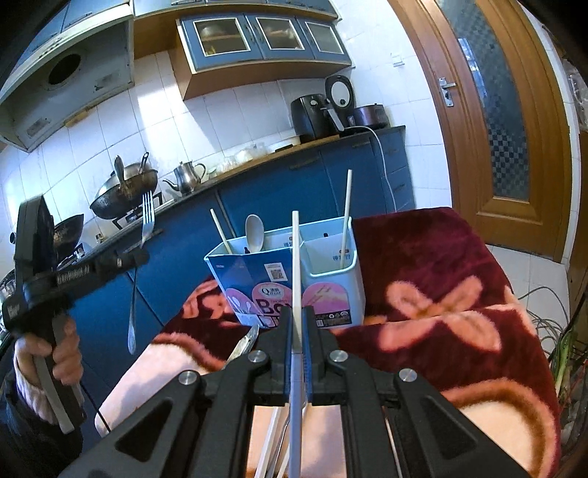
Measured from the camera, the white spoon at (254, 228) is 28.9 cm away.
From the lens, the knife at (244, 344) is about 26.8 cm away.
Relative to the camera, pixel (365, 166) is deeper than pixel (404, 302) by 77.8 cm.
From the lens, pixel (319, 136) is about 107.4 cm away.
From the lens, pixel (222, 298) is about 40.9 cm away.
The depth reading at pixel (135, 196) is 63.3 cm.
